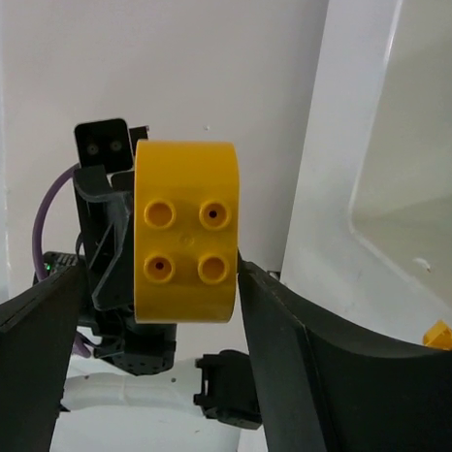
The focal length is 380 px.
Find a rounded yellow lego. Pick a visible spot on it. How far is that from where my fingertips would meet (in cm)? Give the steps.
Where the fingertips would meet: pixel (160, 271), depth ≈ 14.9 cm
Rounded yellow lego: pixel (185, 179), depth ≈ 12.4 cm
Forward = object depth − fingertip depth = 12.4 − 14.9 = -2.5 cm
Right of the fingertips ≈ 0.9 cm
Down from the fingertips ≈ -3.3 cm
Straight-line distance = √(forward² + right² + down²) = √((-2.5)² + 0.9² + (-3.3)²) = 4.2 cm
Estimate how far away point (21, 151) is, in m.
0.732
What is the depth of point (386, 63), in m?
0.207
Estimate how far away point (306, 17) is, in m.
0.656
